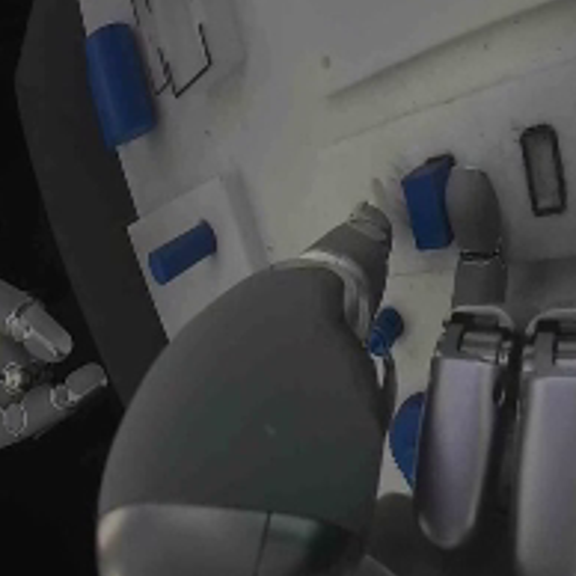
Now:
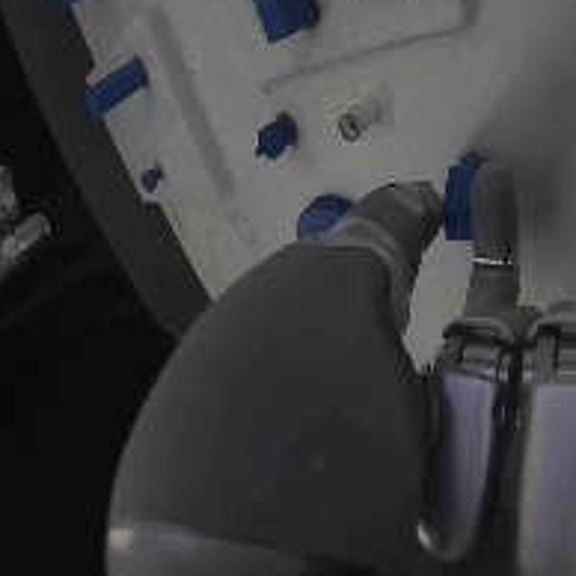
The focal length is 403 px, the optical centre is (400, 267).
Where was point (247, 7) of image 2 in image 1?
[373, 201]
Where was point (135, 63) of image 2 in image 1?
[203, 228]
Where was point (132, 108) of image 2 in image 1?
[197, 275]
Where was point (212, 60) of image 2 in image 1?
[303, 243]
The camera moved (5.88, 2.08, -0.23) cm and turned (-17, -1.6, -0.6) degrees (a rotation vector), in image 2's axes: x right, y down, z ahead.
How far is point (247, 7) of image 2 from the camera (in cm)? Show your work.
Same point in image 1: (373, 201)
Lens distortion: too large to triangulate
Depth by eye ≈ 15.1 cm
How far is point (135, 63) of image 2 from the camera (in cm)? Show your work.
Same point in image 1: (203, 228)
Lens distortion: too large to triangulate
Depth by eye ≈ 20.4 cm
